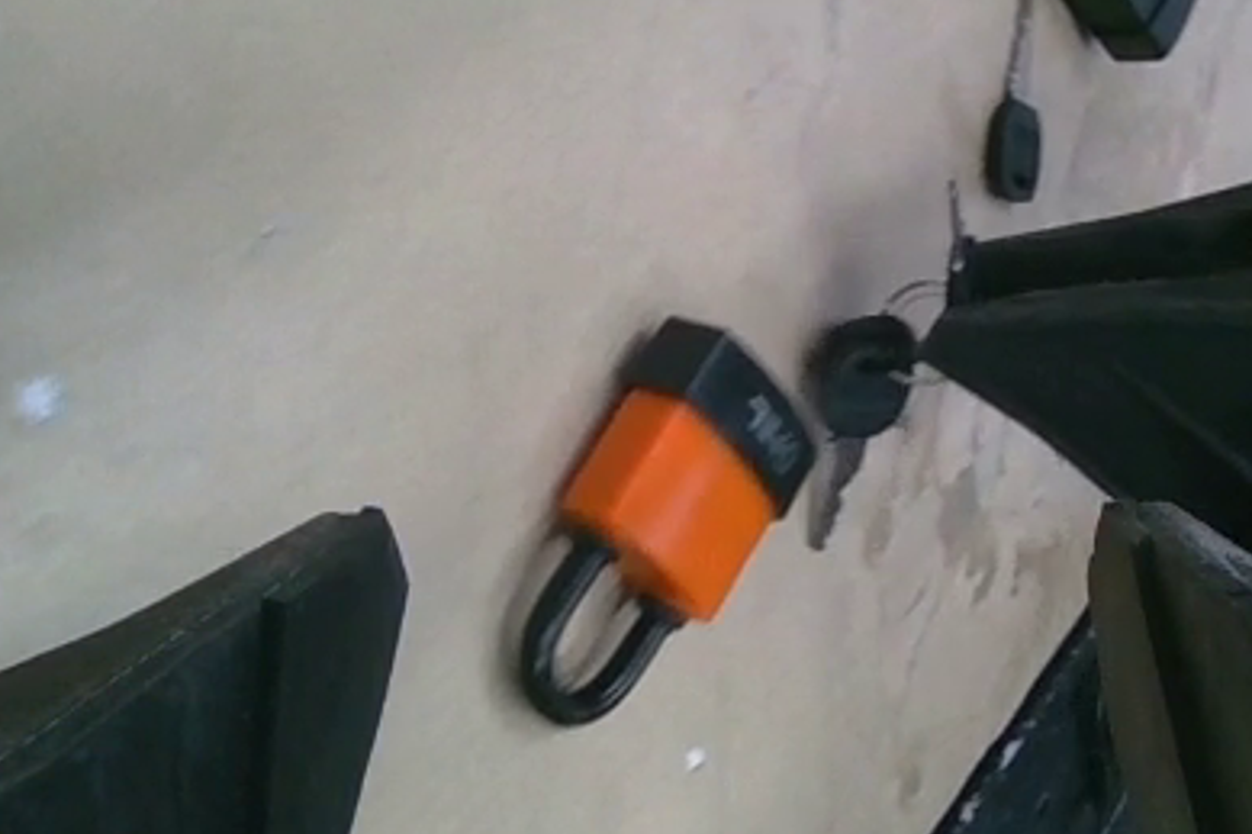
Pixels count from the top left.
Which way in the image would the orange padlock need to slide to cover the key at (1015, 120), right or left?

right

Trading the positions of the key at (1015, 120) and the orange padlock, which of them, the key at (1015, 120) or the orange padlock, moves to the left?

the key

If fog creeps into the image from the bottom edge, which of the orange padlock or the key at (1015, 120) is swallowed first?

the orange padlock

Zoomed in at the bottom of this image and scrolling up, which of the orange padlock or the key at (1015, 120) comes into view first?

the orange padlock

